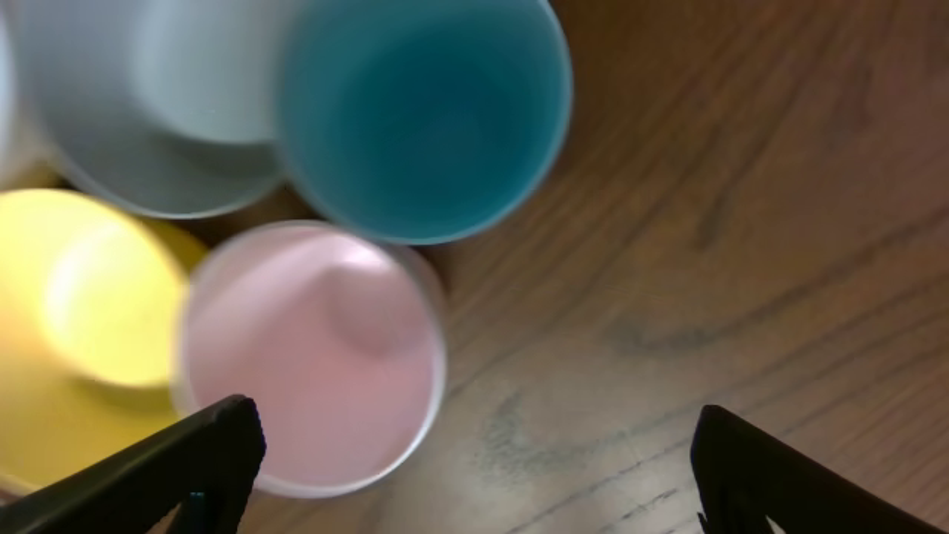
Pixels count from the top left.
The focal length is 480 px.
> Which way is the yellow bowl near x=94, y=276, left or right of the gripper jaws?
I'm going with left.
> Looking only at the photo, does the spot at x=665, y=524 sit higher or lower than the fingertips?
The spot at x=665, y=524 is lower in the photo.
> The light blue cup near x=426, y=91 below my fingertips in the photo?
Nope.
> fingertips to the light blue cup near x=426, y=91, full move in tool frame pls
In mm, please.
Shift 18 millimetres to the left, 54 millimetres up and 132 millimetres forward.
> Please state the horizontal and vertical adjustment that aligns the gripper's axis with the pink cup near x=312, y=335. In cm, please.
Aligning the claw with the pink cup near x=312, y=335 in the end effector's frame takes 6.6 centimetres to the left and 3.8 centimetres down.
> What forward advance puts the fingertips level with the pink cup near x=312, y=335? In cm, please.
Still 9.6 centimetres.
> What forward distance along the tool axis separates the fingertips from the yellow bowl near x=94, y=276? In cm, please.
The yellow bowl near x=94, y=276: 12.3 centimetres.
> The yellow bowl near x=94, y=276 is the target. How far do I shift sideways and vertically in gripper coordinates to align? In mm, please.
The in-plane displacement from the gripper axis to the yellow bowl near x=94, y=276 amounts to 173 millimetres to the left and 24 millimetres down.
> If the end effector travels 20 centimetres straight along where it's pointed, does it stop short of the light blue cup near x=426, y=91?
Nope.
